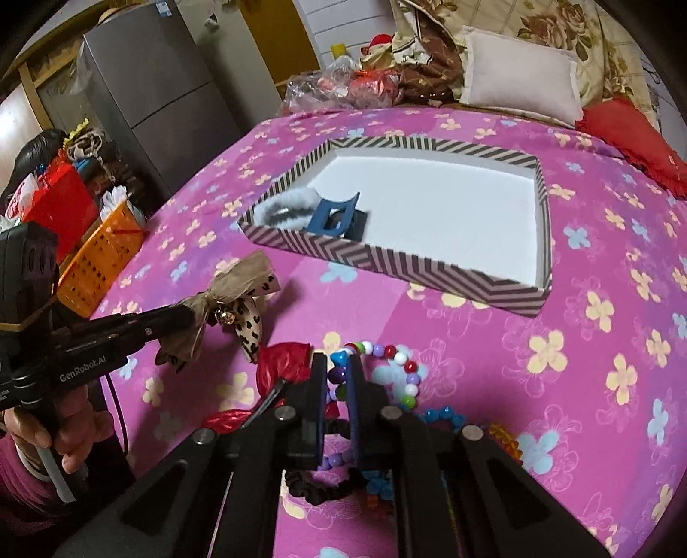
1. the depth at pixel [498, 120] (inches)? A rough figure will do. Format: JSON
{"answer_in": 15}
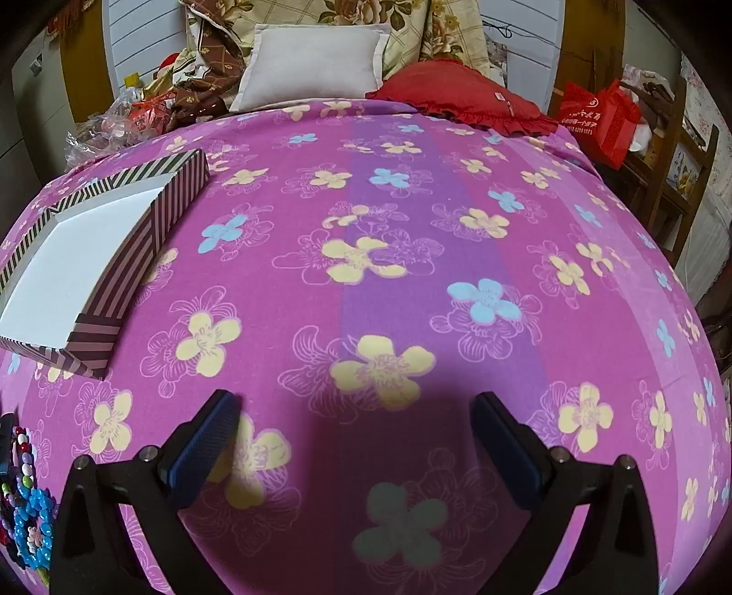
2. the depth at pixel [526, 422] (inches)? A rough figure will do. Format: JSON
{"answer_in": 4}
